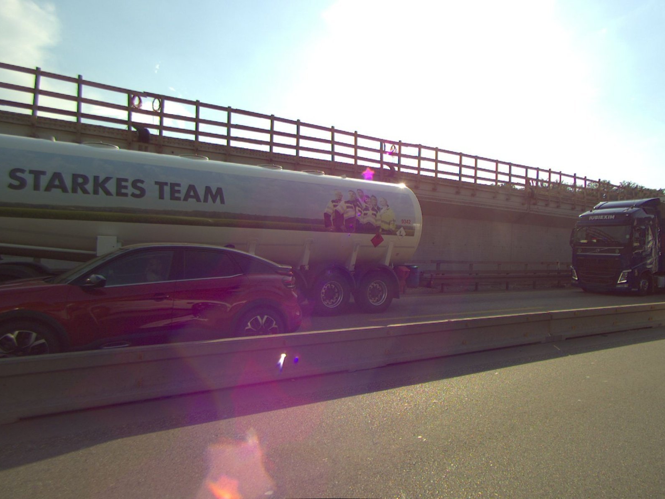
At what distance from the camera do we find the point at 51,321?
4502 mm

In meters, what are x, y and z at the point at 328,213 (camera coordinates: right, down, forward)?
(-0.08, -0.81, 9.58)

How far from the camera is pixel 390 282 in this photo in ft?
34.4

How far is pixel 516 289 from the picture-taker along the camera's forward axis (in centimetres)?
1693

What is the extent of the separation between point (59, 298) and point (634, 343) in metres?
8.64

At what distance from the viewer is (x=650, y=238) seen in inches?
674

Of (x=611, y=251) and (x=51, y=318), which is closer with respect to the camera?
(x=51, y=318)

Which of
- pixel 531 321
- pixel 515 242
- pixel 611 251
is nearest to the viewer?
pixel 531 321

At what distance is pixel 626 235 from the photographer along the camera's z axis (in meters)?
16.9

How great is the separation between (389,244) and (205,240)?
15.6ft

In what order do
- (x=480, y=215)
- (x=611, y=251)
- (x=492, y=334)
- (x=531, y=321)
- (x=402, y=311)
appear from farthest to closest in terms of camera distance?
(x=480, y=215) > (x=611, y=251) > (x=402, y=311) > (x=531, y=321) > (x=492, y=334)

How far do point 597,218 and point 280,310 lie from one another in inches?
657

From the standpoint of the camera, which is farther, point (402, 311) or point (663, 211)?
point (663, 211)

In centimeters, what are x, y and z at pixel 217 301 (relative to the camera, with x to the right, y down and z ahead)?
(-149, 65, 535)

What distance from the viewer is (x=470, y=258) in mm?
20231

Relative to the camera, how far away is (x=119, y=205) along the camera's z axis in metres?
7.43

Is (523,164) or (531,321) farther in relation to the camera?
(523,164)

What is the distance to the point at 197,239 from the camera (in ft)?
27.1

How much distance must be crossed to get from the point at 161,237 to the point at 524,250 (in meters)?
22.6

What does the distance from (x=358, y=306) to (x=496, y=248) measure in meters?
15.7

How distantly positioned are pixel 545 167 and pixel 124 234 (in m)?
23.7

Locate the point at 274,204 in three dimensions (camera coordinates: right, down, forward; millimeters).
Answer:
(-1247, -931, 8924)

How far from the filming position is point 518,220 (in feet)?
80.8
